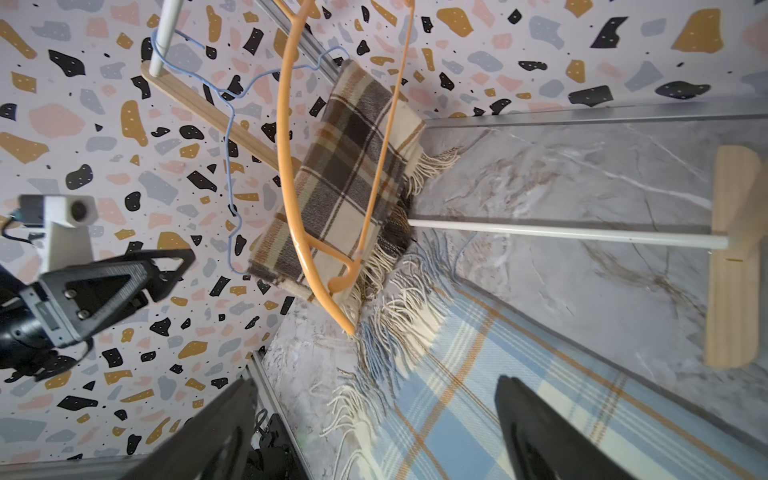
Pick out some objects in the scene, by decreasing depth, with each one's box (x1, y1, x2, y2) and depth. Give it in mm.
1. brown plaid scarf: [249, 60, 458, 322]; 447 mm
2. light blue plaid scarf: [327, 236, 768, 480]; 397 mm

